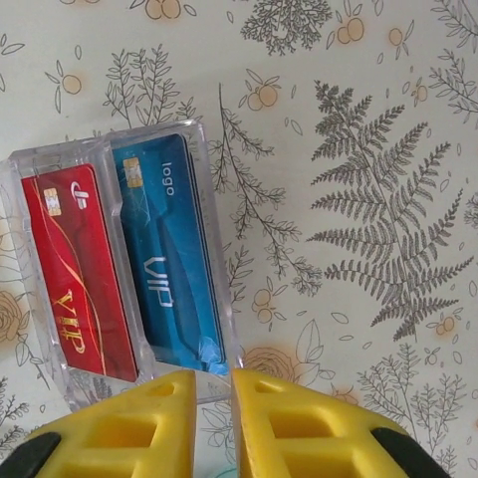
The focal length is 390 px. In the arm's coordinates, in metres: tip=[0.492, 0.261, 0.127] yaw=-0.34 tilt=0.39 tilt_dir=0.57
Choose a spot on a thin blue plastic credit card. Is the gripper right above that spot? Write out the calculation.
Thin blue plastic credit card: pixel (161, 218)
Going straight down, the gripper lands at: (175, 313)
Error right in the image ≈ -0.004 m
Error up in the image ≈ 0.036 m
Image right, in the arm's axes = (cos(yaw), sin(yaw)) = (cos(-0.34), sin(-0.34)) = (0.943, -0.333)
Image up, in the arm's axes = (-sin(yaw), cos(yaw)) = (0.333, 0.943)
Move = error right * image right + error up * image up = -0.004 * (0.943, -0.333) + 0.036 * (0.333, 0.943) = (0.008, 0.035) m
Goal = tip + move = (0.492, 0.261) + (0.008, 0.035) = (0.500, 0.296) m
Distance to move = sqrt(0.008^2 + 0.035^2) = 0.036 m
Lined up (within 0.02 m)? 0.036 >= 0.02, so no
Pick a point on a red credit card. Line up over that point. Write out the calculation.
Red credit card: pixel (64, 204)
Going straight down, the gripper lands at: (175, 313)
Error right in the image ≈ -0.040 m
Error up in the image ≈ 0.041 m
Image right, in the arm's axes = (cos(yaw), sin(yaw)) = (cos(-0.34), sin(-0.34)) = (0.943, -0.333)
Image up, in the arm's axes = (-sin(yaw), cos(yaw)) = (0.333, 0.943)
Move = error right * image right + error up * image up = -0.040 * (0.943, -0.333) + 0.041 * (0.333, 0.943) = (-0.024, 0.052) m
Goal = tip + move = (0.492, 0.261) + (-0.024, 0.052) = (0.468, 0.313) m
Distance to move = sqrt((-0.024)^2 + 0.052^2) = 0.057 m
Lined up to begin with (within 0.02 m)? 0.057 >= 0.02, so no
